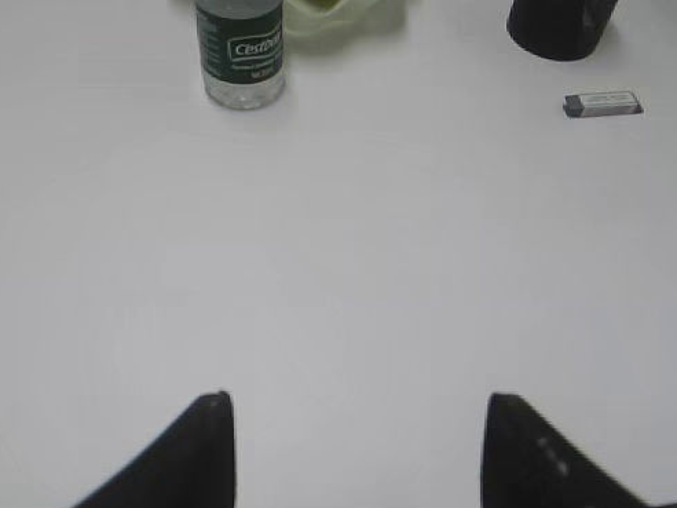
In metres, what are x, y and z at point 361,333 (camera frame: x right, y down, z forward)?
(0.013, 0.046, 0.390)

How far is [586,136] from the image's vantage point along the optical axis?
505 mm

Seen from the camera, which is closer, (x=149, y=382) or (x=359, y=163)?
(x=149, y=382)

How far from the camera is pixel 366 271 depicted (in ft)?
1.36

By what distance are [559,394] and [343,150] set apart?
21.6cm

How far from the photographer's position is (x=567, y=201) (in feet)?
1.52

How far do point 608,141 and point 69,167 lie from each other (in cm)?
38.2

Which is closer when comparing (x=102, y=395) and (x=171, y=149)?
(x=102, y=395)

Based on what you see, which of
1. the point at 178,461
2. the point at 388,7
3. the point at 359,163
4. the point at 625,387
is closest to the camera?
the point at 178,461

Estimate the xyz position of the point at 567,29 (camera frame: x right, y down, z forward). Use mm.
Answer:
(179, -175, 533)

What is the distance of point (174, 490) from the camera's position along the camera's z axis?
8.6 cm

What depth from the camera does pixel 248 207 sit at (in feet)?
1.44

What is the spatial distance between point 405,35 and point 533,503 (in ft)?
1.69

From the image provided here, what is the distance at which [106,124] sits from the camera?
471 mm

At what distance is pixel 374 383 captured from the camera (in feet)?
1.22

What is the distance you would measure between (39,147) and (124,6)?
0.536 ft

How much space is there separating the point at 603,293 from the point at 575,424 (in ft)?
0.31

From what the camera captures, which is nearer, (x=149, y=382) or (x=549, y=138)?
(x=149, y=382)

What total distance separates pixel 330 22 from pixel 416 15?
85mm

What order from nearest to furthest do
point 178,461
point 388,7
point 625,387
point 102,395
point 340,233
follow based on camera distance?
point 178,461, point 102,395, point 625,387, point 340,233, point 388,7

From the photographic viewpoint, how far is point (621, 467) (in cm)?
35.5

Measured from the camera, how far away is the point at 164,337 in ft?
1.24

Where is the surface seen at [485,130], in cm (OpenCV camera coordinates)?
(10.8, -9.1, 50.0)
